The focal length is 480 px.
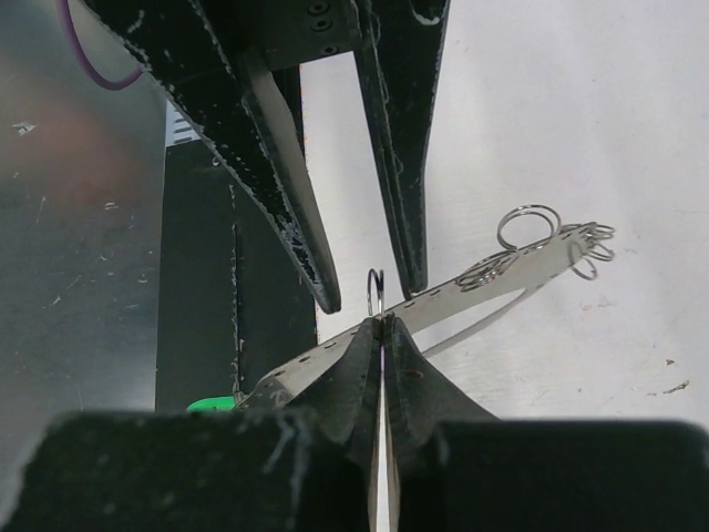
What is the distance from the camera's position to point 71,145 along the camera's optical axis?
0.459 meters

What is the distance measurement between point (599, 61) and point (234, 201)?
12.29 inches

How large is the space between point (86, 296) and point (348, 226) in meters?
0.224

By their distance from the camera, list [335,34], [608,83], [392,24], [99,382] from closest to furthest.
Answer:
[392,24] < [335,34] < [608,83] < [99,382]

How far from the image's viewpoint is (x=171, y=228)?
405 millimetres

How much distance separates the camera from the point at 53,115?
0.476 m

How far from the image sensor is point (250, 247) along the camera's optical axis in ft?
1.258

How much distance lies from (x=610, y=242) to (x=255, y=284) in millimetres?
261

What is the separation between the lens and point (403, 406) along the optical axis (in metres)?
0.080

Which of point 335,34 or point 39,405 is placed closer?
point 335,34

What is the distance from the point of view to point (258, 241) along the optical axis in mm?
384

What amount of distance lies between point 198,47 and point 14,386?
0.407m

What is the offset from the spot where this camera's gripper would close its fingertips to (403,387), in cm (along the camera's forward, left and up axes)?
(-6.0, 0.0, -0.4)

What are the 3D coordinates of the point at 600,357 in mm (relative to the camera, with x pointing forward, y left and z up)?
(300, -161, -60)

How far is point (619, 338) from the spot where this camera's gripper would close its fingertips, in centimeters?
22.6

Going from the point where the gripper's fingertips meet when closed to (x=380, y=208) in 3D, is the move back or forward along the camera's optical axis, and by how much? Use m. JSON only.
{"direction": "forward", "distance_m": 0.219}

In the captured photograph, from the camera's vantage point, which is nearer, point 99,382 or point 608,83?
point 608,83

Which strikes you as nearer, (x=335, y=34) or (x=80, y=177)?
(x=335, y=34)

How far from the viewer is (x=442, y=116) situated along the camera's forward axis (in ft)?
1.244

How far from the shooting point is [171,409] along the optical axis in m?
0.358

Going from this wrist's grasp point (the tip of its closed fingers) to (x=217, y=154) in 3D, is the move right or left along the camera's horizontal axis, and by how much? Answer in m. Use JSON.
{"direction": "left", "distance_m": 0.040}

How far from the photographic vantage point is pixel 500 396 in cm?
30.7

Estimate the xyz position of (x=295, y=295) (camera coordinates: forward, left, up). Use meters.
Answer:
(0.364, 0.044, -0.022)

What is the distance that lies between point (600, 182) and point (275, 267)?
250 millimetres

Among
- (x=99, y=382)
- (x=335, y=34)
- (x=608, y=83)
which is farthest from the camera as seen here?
(x=99, y=382)

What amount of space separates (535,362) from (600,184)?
139 mm

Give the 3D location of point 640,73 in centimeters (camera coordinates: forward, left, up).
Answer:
(35.1, -22.0, 14.8)
